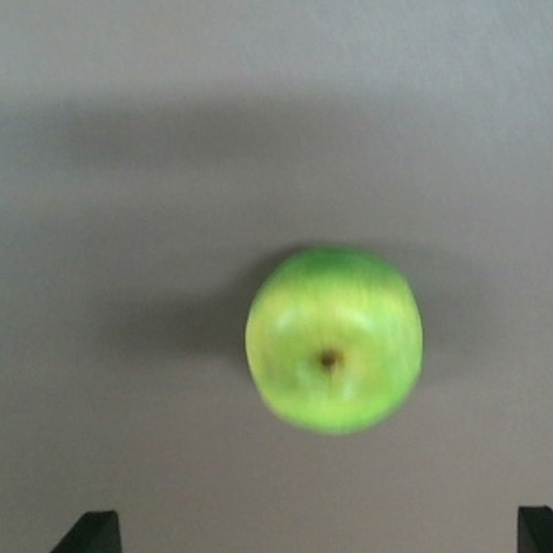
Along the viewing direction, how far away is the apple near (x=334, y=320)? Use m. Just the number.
0.280
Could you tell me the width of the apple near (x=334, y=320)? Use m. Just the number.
0.076
